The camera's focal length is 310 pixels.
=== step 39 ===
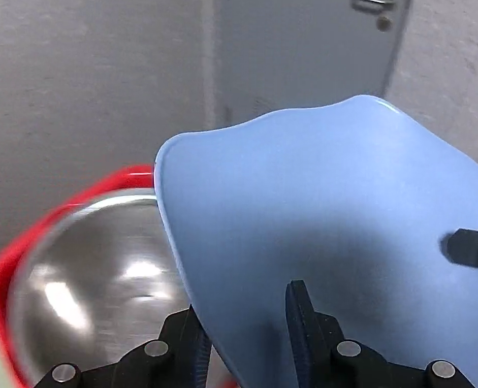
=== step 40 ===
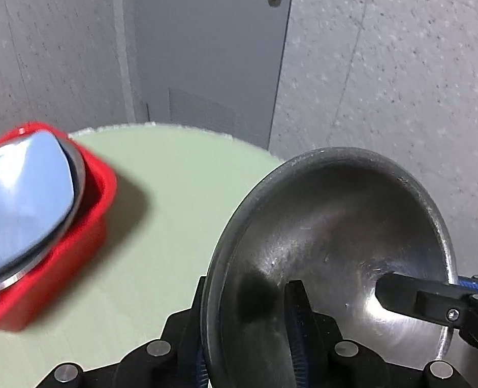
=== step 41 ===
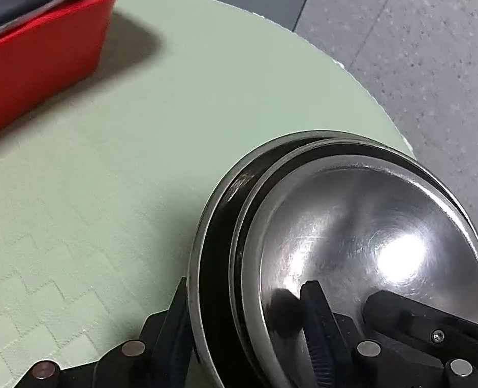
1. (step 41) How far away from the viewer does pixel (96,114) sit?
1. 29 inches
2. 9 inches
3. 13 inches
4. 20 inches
2.
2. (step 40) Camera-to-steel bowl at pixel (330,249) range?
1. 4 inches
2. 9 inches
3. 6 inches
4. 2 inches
3.
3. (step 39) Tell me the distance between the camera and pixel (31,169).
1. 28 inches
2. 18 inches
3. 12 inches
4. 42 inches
4.
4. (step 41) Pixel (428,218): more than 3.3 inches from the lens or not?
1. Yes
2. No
1.
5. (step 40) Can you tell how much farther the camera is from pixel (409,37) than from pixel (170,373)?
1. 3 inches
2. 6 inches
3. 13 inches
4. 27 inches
4.
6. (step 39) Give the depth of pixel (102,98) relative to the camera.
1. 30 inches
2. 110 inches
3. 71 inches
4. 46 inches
4.
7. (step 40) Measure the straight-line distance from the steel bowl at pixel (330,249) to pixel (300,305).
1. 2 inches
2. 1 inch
1.
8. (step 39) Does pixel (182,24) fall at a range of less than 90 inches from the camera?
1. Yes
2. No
1.
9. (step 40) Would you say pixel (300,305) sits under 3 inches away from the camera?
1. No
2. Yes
1.
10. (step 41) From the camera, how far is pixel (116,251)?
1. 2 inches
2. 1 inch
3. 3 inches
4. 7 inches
4.
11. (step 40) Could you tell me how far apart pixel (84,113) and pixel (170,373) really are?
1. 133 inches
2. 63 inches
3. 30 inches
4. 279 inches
2.
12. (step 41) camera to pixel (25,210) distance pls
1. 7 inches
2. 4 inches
1.
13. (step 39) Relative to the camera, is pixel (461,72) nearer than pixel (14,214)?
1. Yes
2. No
1.
